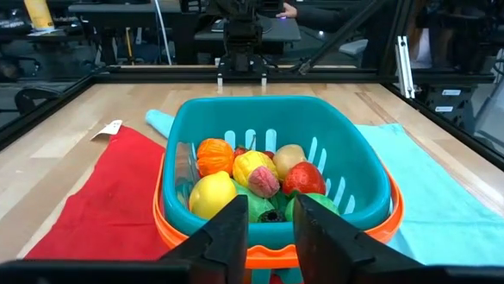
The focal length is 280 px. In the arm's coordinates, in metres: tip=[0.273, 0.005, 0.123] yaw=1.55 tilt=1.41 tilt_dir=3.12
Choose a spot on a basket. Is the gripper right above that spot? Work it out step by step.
Basket: pixel (284, 120)
Going straight down, the gripper lands: below the picture
Error right in the picture ~ 0.039 m
Error up in the picture ~ 0.248 m
Picture right, in the arm's axes = (cos(yaw), sin(yaw)) = (cos(1.55), sin(1.55)) = (0.021, 1.000)
Picture up, in the arm's axes = (-sin(yaw), cos(yaw)) = (-1.000, 0.021)
Move = error right * picture right + error up * picture up = 0.039 * (0.021, 1.000) + 0.248 * (-1.000, 0.021) = (-0.247, 0.044) m
Goal = tip + move = (0.273, 0.005) + (-0.247, 0.044) = (0.026, 0.049) m
Distance to move = sqrt((-0.247)**2 + 0.044**2) = 0.251 m
Lined up (within 0.02 m)? 0.251 >= 0.02, so no
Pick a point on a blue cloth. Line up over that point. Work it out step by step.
Blue cloth: pixel (451, 233)
Going straight down, the gripper lands: below the picture
Error right in the picture ~ 0.198 m
Error up in the picture ~ 0.120 m
Picture right, in the arm's axes = (cos(yaw), sin(yaw)) = (cos(1.55), sin(1.55)) = (0.021, 1.000)
Picture up, in the arm's axes = (-sin(yaw), cos(yaw)) = (-1.000, 0.021)
Move = error right * picture right + error up * picture up = 0.198 * (0.021, 1.000) + 0.120 * (-1.000, 0.021) = (-0.116, 0.201) m
Goal = tip + move = (0.273, 0.005) + (-0.116, 0.201) = (0.157, 0.206) m
Distance to move = sqrt((-0.116)**2 + 0.201**2) = 0.232 m
Lined up to begin with (within 0.02 m)? 0.232 >= 0.02, so no
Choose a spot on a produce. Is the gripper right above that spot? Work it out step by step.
Produce: pixel (214, 190)
Going straight down, the gripper lands: below the picture
Error right in the picture ~ -0.038 m
Error up in the picture ~ 0.116 m
Picture right, in the arm's axes = (cos(yaw), sin(yaw)) = (cos(1.55), sin(1.55)) = (0.021, 1.000)
Picture up, in the arm's axes = (-sin(yaw), cos(yaw)) = (-1.000, 0.021)
Move = error right * picture right + error up * picture up = -0.038 * (0.021, 1.000) + 0.116 * (-1.000, 0.021) = (-0.117, -0.036) m
Goal = tip + move = (0.273, 0.005) + (-0.117, -0.036) = (0.156, -0.031) m
Distance to move = sqrt((-0.117)**2 + (-0.036)**2) = 0.122 m
Lined up (within 0.02 m)? 0.122 >= 0.02, so no
